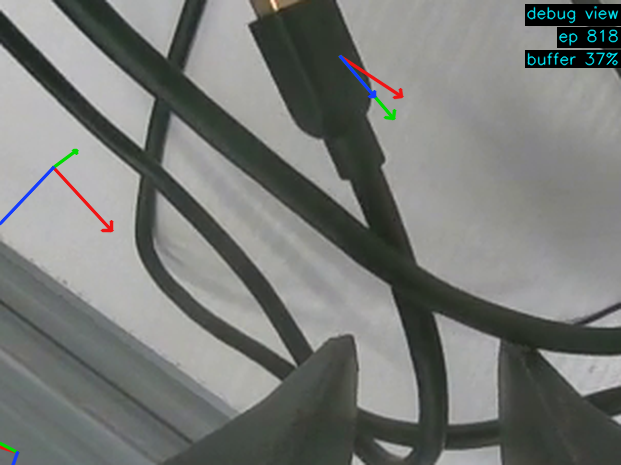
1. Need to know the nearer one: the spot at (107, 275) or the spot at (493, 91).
the spot at (493, 91)
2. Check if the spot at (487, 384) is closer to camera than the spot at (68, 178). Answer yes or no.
yes
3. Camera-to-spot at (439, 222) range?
22.9 centimeters
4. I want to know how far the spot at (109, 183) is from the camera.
27.6 centimeters
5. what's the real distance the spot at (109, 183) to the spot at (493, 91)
13.0 centimeters
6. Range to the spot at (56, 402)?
30.3 centimeters
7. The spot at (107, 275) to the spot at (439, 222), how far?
11.9 centimeters
